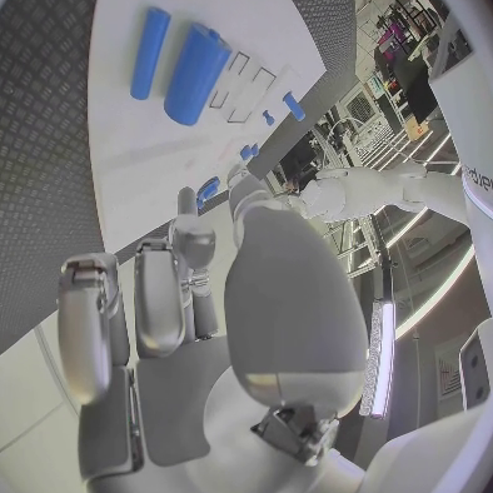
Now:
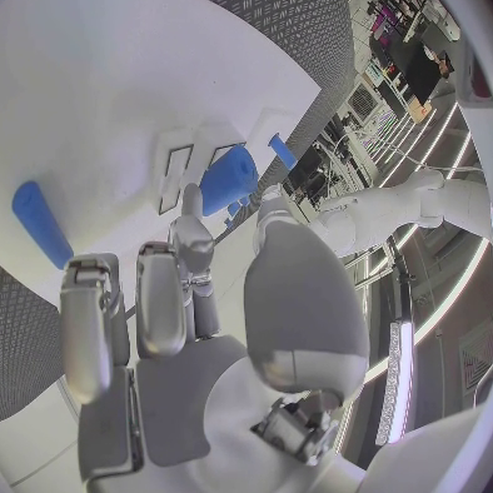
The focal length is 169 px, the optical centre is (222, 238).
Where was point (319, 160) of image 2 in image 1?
[313, 155]
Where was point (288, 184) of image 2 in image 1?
[281, 173]
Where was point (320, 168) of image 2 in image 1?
[314, 162]
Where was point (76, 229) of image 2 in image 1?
[153, 79]
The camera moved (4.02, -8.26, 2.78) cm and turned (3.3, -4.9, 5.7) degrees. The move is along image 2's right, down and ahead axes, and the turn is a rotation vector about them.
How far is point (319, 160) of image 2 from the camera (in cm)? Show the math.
In image 1: (313, 155)
Lens distortion: too large to triangulate
Estimated depth ≈ 150.4 cm
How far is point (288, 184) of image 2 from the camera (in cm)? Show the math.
In image 1: (281, 173)
Lens distortion: too large to triangulate
Estimated depth ≈ 174.1 cm
